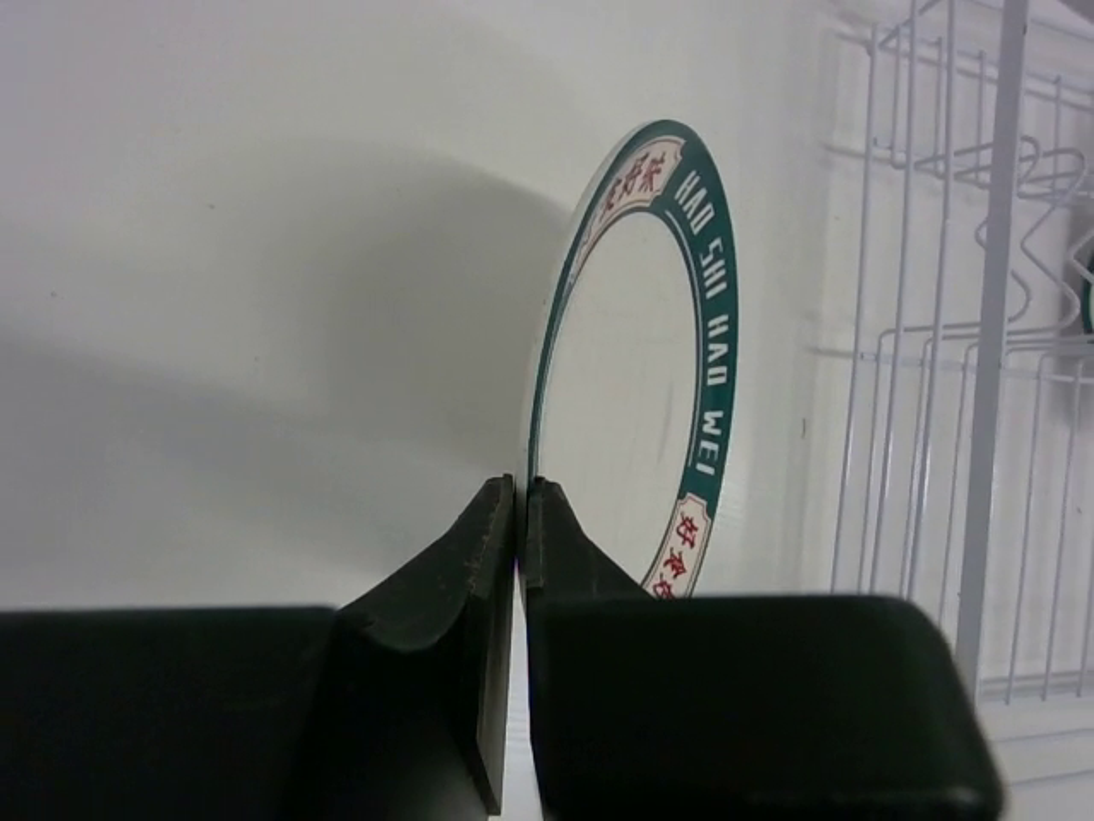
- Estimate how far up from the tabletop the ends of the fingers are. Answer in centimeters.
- 15.3 cm
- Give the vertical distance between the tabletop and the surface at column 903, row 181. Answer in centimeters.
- 0.0 cm
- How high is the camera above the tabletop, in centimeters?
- 29.6 cm
